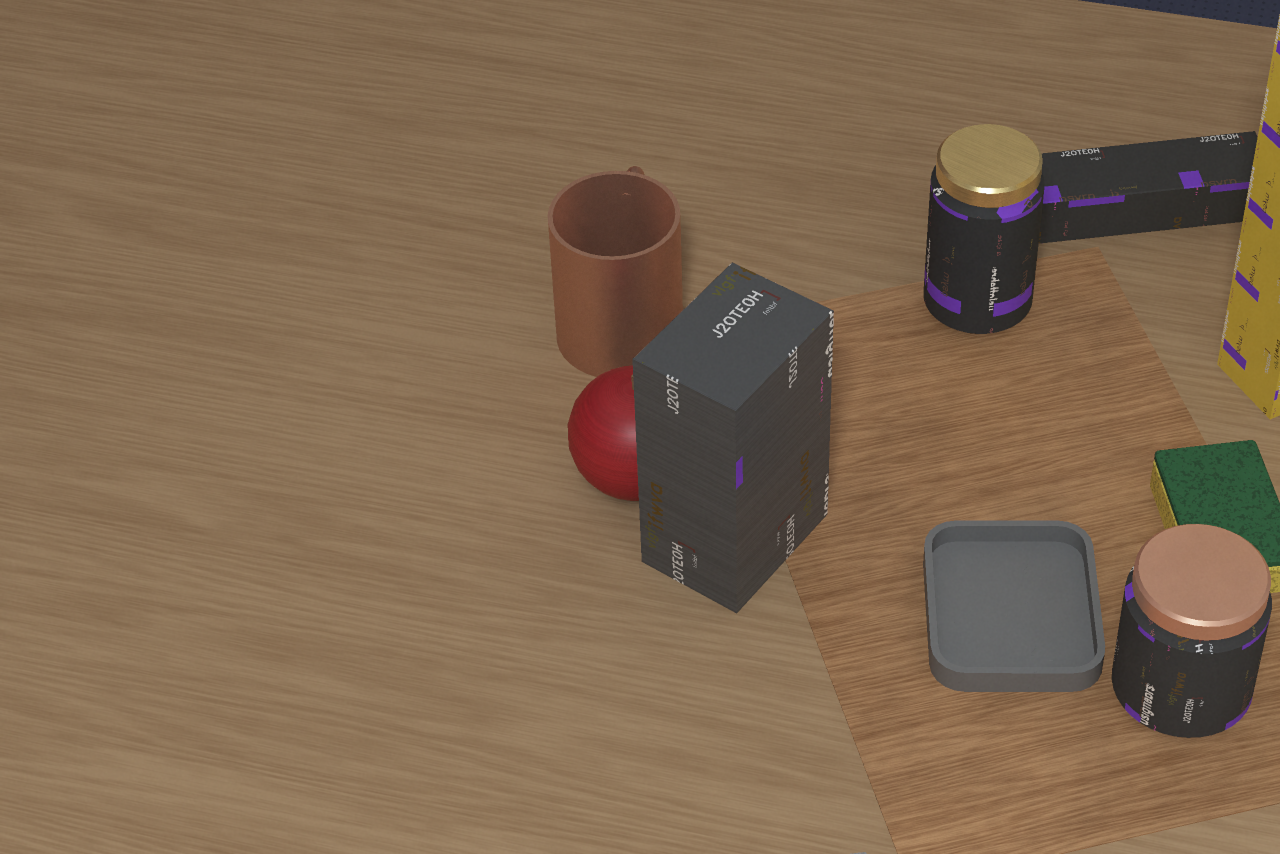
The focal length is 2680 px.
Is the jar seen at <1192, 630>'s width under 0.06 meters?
no
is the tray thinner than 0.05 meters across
no
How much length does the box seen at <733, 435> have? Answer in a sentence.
I'd put the box seen at <733, 435> at 0.19 meters.
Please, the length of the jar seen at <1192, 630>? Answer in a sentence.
It's about 0.12 meters long.
